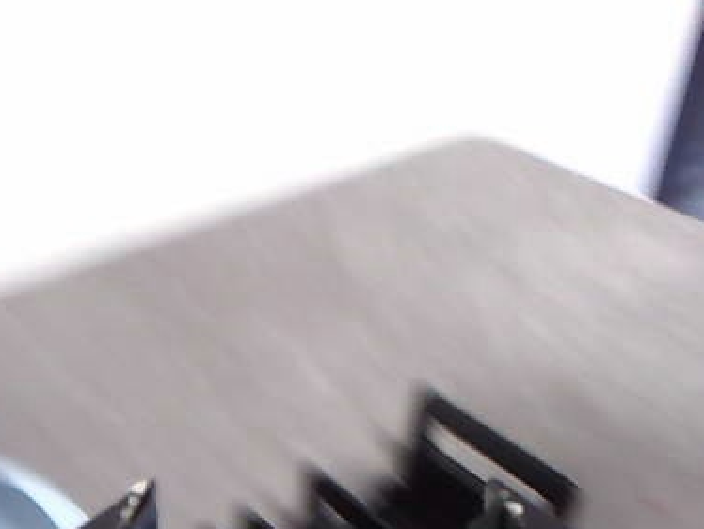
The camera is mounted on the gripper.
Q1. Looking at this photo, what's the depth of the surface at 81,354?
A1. 67.5 centimeters

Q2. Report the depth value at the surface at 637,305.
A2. 83.9 centimeters

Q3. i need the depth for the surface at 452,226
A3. 93.9 centimeters

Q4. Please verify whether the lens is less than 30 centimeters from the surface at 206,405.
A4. No

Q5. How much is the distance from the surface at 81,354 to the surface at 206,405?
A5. 11.6 centimeters

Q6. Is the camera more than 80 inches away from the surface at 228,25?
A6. No

